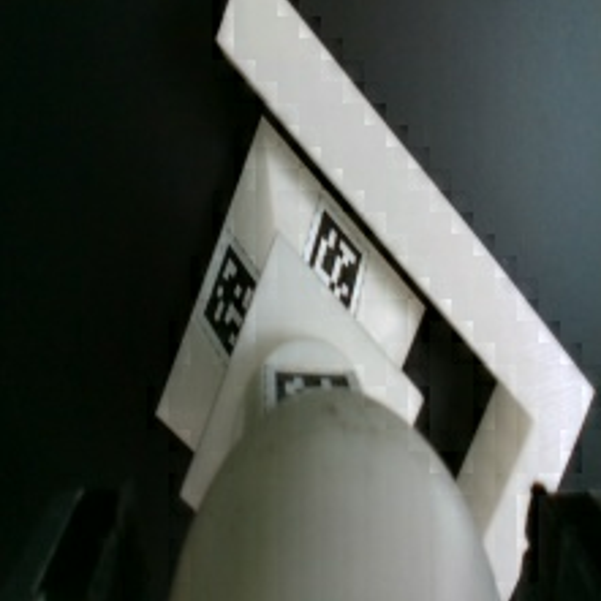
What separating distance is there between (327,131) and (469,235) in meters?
0.059

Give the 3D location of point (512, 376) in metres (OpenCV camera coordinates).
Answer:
(0.085, 0.017, 0.171)

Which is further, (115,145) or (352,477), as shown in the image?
(115,145)

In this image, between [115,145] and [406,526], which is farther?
[115,145]

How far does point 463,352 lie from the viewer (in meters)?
0.201

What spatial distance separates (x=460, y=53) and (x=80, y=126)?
0.162 meters

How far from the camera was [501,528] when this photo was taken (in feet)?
0.585

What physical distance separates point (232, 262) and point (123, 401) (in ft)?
0.207

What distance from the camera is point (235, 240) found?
17.7 cm

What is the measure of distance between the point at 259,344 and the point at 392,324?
7.6 cm

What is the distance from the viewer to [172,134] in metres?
0.182

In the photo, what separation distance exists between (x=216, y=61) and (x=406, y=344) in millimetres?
106

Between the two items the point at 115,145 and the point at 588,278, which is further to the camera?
the point at 588,278

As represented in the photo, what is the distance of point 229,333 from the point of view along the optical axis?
176mm

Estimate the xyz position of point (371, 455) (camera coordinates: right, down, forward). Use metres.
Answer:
(0.011, 0.013, 0.064)

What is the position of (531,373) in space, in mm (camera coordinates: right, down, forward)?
(92, 17, 172)

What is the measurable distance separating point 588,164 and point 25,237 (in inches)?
9.79

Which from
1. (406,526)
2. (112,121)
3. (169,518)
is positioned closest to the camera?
(406,526)

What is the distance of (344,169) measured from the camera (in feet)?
0.517

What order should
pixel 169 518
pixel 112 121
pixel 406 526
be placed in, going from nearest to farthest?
pixel 406 526 → pixel 112 121 → pixel 169 518

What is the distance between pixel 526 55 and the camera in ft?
0.618

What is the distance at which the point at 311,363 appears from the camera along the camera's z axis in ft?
0.392

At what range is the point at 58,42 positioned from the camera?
0.573 ft
